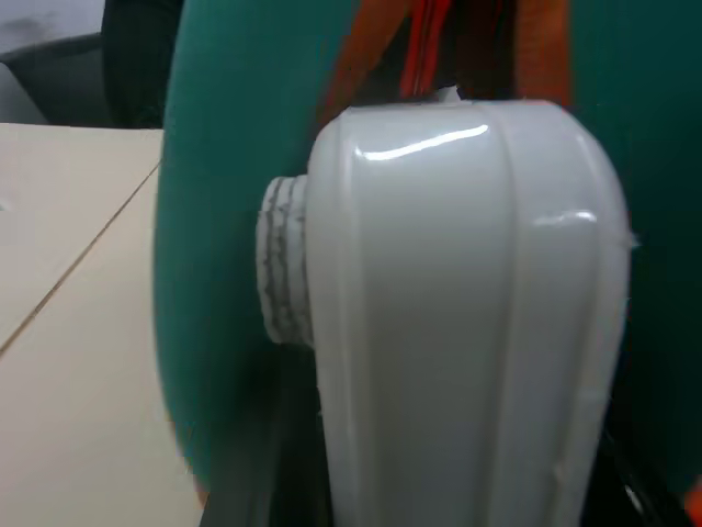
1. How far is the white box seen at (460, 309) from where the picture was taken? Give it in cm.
About 5.2 cm
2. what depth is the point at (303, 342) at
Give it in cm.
About 6.2 cm
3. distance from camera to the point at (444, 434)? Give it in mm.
About 55 mm
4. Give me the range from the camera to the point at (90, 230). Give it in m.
About 0.348 m
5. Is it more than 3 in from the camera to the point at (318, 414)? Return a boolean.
False
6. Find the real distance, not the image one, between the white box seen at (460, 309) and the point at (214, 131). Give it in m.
About 0.041 m
